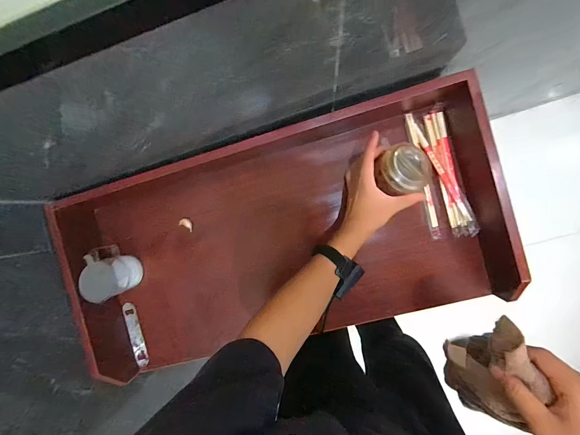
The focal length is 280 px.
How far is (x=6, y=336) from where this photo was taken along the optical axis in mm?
478

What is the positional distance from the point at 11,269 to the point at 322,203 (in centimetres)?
59.0

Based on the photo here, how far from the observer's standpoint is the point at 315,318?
42.0 centimetres

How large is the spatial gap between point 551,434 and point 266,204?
0.532m

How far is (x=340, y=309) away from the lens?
1.873 ft

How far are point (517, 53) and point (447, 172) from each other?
1.272 meters

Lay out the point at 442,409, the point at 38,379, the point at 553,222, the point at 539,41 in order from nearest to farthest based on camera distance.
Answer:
the point at 38,379, the point at 442,409, the point at 539,41, the point at 553,222

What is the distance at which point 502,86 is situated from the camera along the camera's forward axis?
1360mm

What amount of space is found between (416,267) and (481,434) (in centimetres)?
57.5

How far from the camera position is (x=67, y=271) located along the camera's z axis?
0.557 metres

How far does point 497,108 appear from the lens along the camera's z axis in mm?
1405

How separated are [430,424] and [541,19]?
1.637 meters

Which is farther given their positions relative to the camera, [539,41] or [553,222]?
[553,222]

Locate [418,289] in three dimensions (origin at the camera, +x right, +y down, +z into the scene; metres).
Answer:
(0.268, 0.150, 0.577)

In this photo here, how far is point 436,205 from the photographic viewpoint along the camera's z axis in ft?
1.780

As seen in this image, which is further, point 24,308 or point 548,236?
point 548,236

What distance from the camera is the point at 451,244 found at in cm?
54.7

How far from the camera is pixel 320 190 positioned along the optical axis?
0.616 metres

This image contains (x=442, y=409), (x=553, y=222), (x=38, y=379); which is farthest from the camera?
(x=553, y=222)

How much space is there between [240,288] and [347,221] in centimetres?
31.5

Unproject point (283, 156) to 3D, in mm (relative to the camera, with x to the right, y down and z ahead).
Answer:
(-15, -133, 604)

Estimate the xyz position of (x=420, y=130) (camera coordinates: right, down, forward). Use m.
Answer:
(0.253, -0.168, 0.535)

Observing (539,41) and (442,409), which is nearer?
(442,409)
